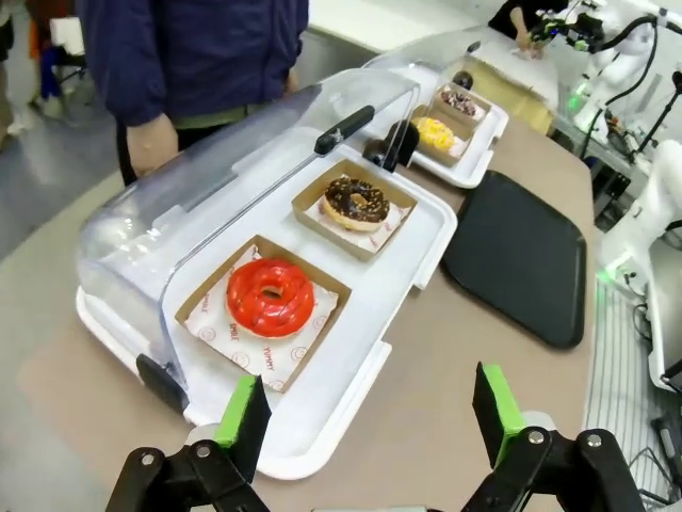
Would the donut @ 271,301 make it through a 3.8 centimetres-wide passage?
No.

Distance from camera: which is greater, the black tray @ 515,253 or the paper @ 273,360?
The black tray.

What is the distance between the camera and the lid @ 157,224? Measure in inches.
9.5 inches.

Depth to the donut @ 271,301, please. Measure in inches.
15.0 inches.

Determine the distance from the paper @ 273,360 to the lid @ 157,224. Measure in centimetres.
19.1 centimetres.

